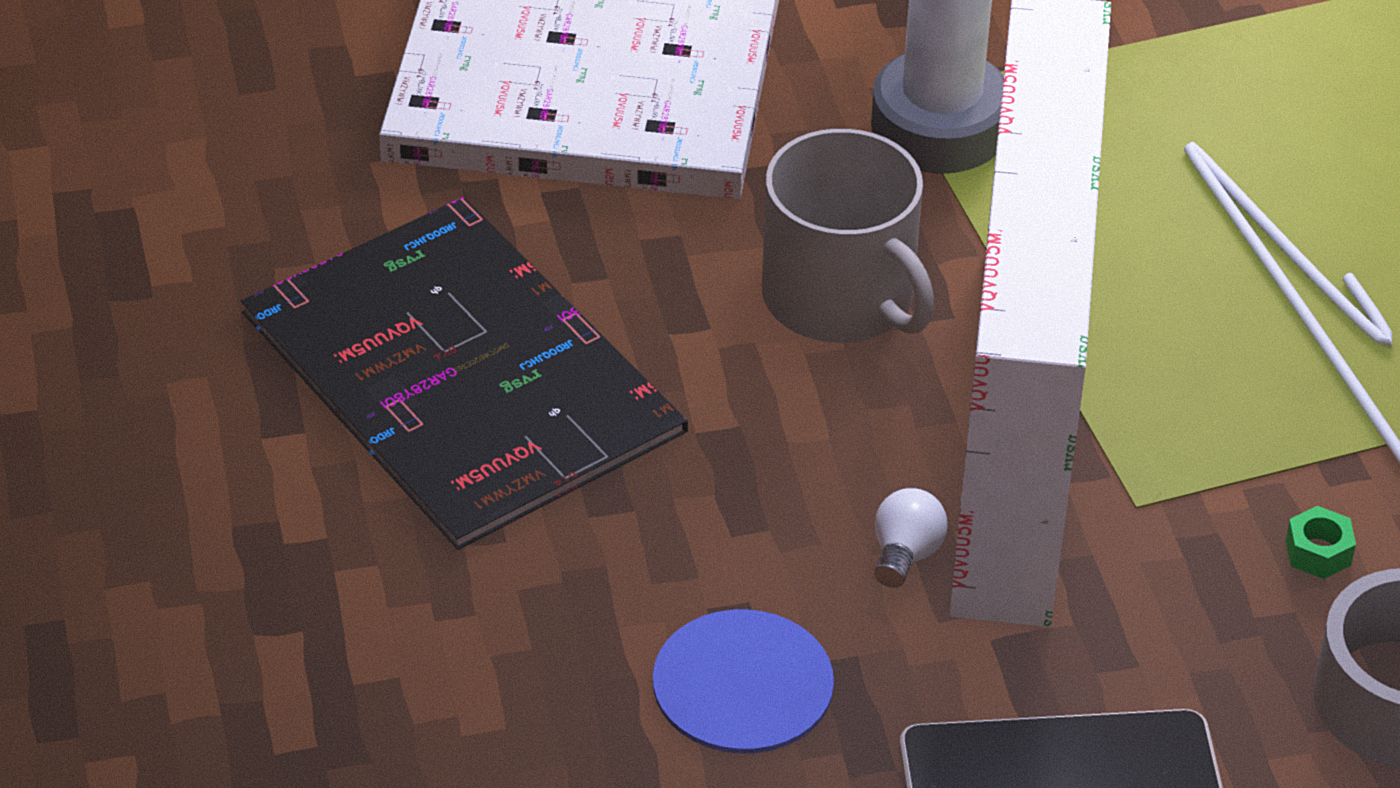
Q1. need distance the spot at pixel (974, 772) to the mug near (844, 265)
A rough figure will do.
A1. approx 32 cm

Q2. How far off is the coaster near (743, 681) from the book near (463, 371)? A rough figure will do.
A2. Around 26 cm.

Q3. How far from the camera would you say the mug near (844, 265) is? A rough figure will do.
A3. I'd say 196 cm.

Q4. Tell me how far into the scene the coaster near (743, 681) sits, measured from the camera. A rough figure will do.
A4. Estimated at 183 cm.

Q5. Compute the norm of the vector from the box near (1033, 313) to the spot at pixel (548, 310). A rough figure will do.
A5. Looks like 36 cm.

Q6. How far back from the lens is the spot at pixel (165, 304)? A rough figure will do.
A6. 202 cm or so.

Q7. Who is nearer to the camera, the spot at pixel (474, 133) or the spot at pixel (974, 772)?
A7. Pretty sure it's the spot at pixel (974, 772).

